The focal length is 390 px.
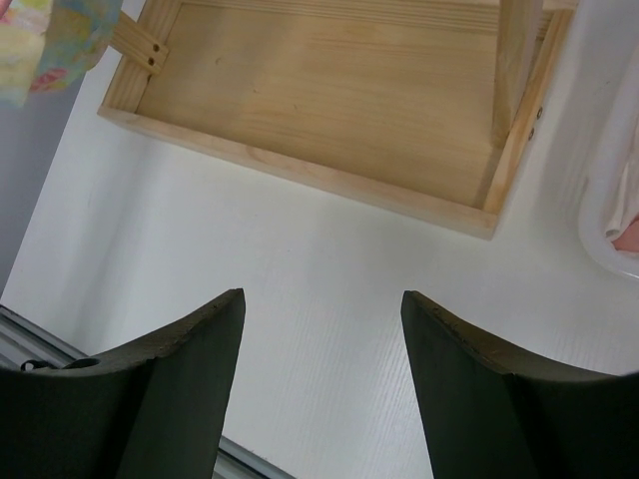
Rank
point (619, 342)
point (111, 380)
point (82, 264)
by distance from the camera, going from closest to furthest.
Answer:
point (111, 380), point (619, 342), point (82, 264)

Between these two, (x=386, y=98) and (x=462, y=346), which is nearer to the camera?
(x=462, y=346)

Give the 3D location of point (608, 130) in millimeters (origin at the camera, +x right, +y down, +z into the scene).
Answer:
(229, -81, 289)

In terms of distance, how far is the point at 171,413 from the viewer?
8.5 centimetres

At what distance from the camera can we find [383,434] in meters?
0.404

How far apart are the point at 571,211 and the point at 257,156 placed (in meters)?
0.331

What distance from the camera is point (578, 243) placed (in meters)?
0.365

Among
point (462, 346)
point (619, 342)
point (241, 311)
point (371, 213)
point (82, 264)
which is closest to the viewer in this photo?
point (462, 346)

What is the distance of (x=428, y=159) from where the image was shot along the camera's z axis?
17.08 inches

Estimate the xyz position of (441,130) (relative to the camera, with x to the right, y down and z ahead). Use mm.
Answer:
(151, -120, 434)

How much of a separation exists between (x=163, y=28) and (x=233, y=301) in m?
0.633

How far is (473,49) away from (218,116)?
334 millimetres

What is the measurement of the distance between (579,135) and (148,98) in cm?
57.6

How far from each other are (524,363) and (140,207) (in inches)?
23.59

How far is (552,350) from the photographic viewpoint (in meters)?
0.358

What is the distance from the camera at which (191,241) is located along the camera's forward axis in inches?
21.43

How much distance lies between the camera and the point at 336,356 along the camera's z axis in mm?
434

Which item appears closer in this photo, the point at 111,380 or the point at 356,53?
the point at 111,380

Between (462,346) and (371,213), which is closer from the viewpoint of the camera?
(462,346)

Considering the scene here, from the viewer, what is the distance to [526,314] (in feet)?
1.218

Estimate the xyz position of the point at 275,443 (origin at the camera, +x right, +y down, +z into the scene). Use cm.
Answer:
(-3.2, 23.0, 45.0)

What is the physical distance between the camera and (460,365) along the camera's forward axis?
0.297 feet

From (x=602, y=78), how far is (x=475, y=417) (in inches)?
17.45
